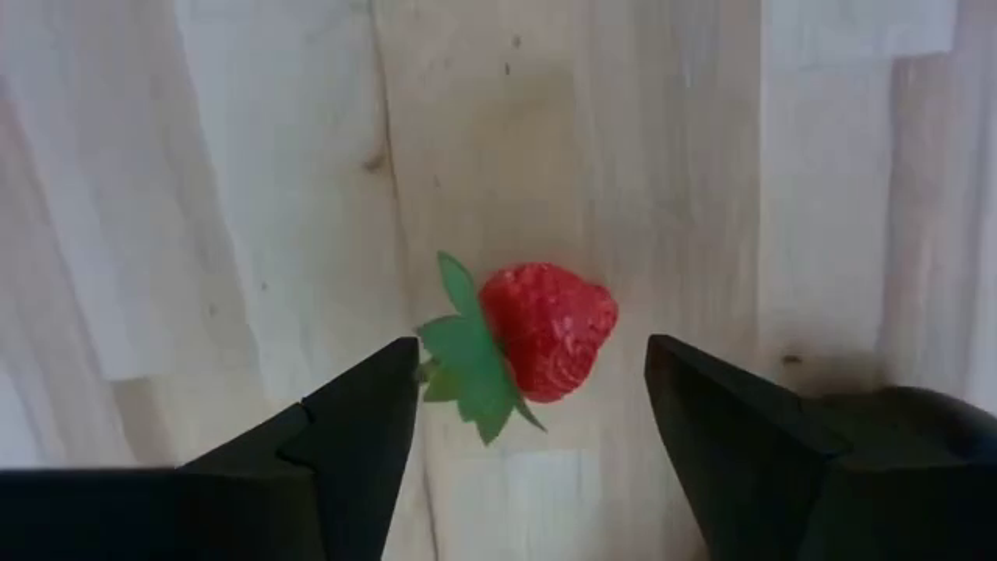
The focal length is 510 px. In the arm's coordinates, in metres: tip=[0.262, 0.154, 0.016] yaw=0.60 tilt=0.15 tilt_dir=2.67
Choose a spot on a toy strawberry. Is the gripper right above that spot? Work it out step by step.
Toy strawberry: pixel (514, 348)
Spot straight below the gripper: (544, 364)
Offset right in the image ≈ -0.006 m
Offset up in the image ≈ 0.003 m
Image right, in the arm's axes = (cos(yaw), sin(yaw)) = (cos(0.60), sin(0.60)) = (0.825, 0.565)
Image up, in the arm's axes = (-sin(yaw), cos(yaw)) = (-0.565, 0.825)
Move = offset right × image right + offset up × image up = -0.006 × (0.825, 0.565) + 0.003 × (-0.565, 0.825) = (-0.007, -0.001) m
Target = tip + move = (0.262, 0.154) + (-0.007, -0.001) = (0.255, 0.153) m
Distance to move = √((-0.007)² + (-0.001)²) = 0.007 m
Lined up (within 0.02 m)? 0.007 < 0.02, so yes
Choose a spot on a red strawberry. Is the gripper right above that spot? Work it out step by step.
Red strawberry: pixel (549, 310)
Spot straight below the gripper: (544, 364)
Offset right in the image ≈ 0.001 m
Offset up in the image ≈ 0.012 m
Image right, in the arm's axes = (cos(yaw), sin(yaw)) = (cos(0.60), sin(0.60)) = (0.825, 0.565)
Image up, in the arm's axes = (-sin(yaw), cos(yaw)) = (-0.565, 0.825)
Move = offset right × image right + offset up × image up = 0.001 × (0.825, 0.565) + 0.012 × (-0.565, 0.825) = (-0.006, 0.010) m
Target = tip + move = (0.262, 0.154) + (-0.006, 0.010) = (0.256, 0.164) m
Distance to move = √((-0.006)² + 0.010²) = 0.012 m
Lined up (within 0.02 m)? 0.012 < 0.02, so yes
